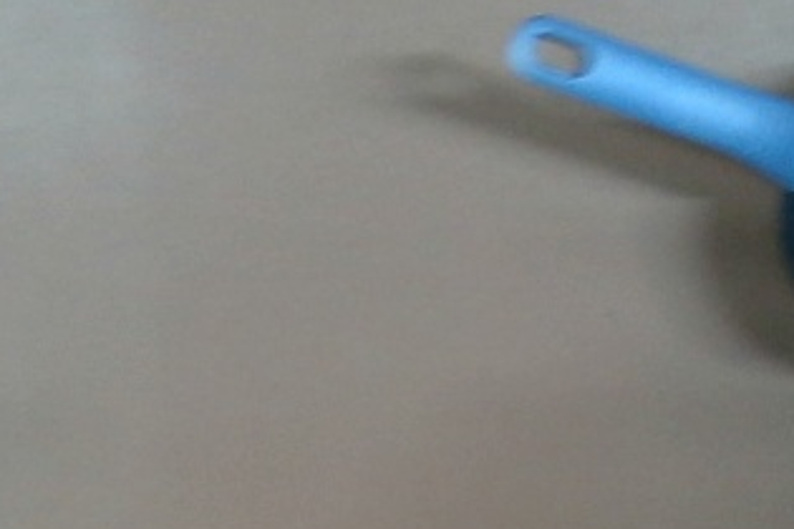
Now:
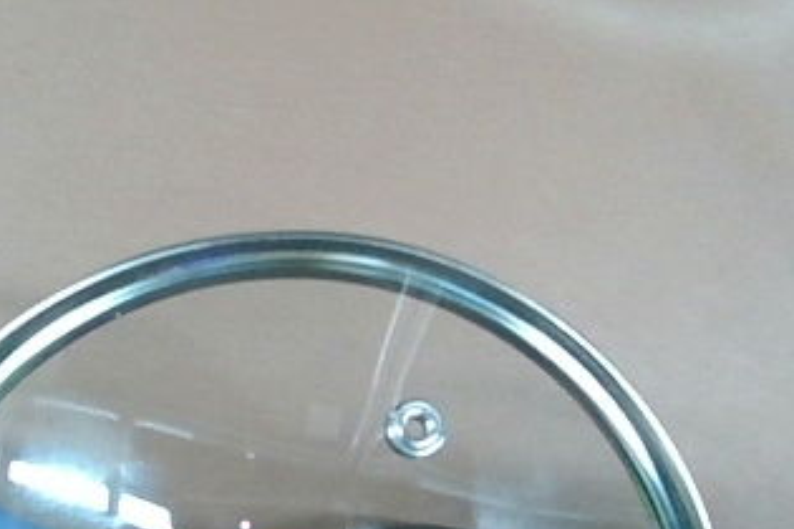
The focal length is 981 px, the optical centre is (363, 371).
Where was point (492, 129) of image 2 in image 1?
out of view
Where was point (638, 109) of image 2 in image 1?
out of view
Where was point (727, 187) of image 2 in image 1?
out of view
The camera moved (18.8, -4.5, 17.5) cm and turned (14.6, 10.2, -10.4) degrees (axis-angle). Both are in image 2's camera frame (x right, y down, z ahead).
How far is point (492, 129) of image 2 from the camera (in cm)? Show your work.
In image 1: out of view, so can't triangulate
Estimated depth ≈ 42.2 cm
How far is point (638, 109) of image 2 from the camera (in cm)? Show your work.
In image 1: out of view, so can't triangulate
Estimated depth ≈ 43.2 cm
